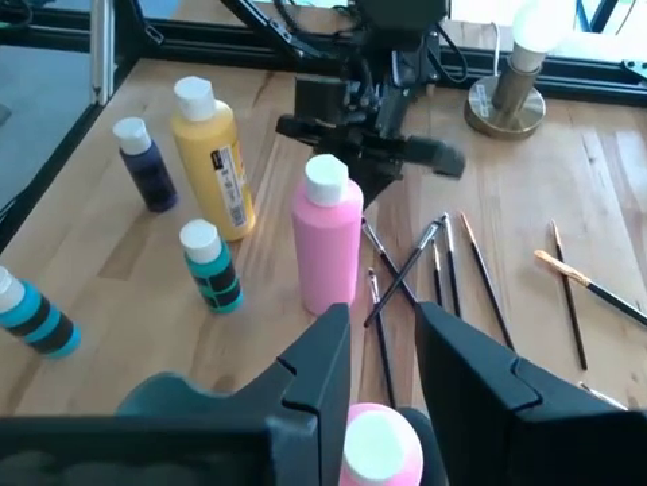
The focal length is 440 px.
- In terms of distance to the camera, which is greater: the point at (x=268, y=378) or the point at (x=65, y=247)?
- the point at (x=65, y=247)
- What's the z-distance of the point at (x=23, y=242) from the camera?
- approx. 44.8 cm
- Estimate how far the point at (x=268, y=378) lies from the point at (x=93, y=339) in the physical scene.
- approx. 37.6 cm
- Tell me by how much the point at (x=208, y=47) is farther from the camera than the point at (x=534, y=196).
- approx. 14.8 cm
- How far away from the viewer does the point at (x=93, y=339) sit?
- approx. 38.7 cm
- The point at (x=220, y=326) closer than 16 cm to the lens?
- no
